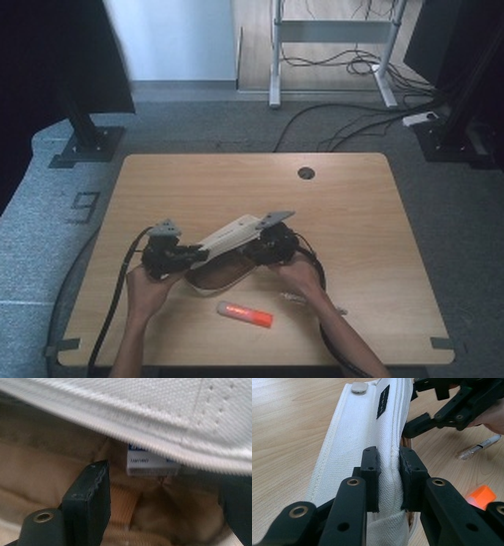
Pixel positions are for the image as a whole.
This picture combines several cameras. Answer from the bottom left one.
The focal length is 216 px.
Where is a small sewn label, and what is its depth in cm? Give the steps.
Location: (150, 461)
Endpoints: (127, 459), (175, 474)
Size in pixels = √((175 − 127)² + (474 − 459)²) = 50 px
True size ≈ 3.1 cm
Depth = focal length × true size / size in pixels = 216 × 3.1 / 50 = 13.4 cm
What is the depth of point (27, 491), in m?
0.14
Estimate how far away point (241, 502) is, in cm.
8.2
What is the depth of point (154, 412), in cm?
7.2
